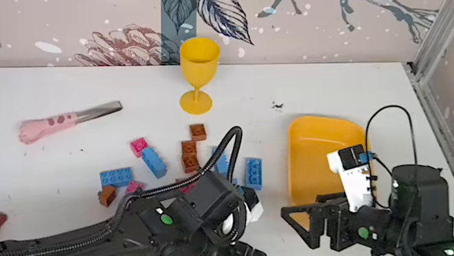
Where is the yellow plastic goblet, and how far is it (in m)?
(197, 102), 1.181 m
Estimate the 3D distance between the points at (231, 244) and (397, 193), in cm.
23.6
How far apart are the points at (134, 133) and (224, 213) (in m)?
0.470
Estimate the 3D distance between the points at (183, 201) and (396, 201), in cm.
28.1
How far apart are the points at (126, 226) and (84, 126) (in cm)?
58.8
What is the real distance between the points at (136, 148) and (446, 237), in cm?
60.7
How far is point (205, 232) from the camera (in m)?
0.692
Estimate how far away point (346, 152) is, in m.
0.726
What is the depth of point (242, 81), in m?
1.218
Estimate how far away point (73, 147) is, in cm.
110.2
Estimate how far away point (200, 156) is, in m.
1.077
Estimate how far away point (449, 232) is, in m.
0.633
